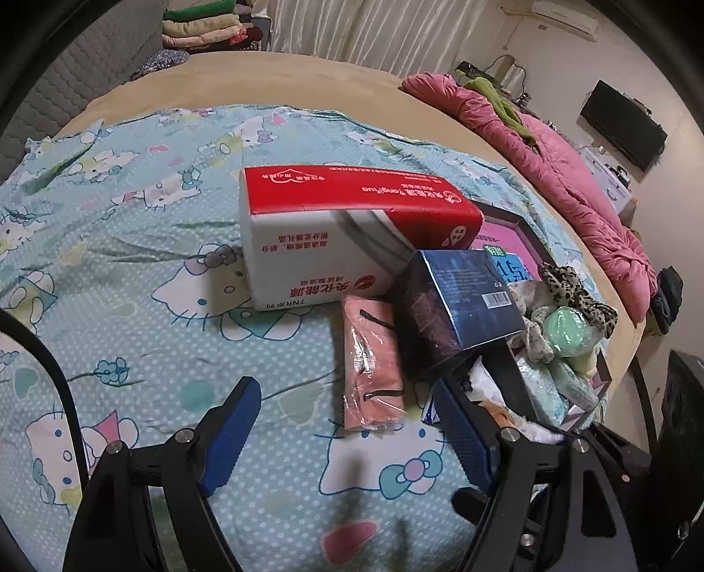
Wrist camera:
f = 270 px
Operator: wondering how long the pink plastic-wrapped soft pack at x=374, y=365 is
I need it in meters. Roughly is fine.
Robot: 0.09 meters
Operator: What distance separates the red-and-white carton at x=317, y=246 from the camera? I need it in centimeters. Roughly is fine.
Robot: 15 centimeters
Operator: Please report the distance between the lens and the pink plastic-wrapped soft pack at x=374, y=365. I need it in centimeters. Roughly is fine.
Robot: 17 centimeters
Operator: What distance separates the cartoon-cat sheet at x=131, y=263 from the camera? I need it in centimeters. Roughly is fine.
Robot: 17 centimeters
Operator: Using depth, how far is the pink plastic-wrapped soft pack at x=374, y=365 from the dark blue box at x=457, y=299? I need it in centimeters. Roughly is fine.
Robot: 7 centimeters
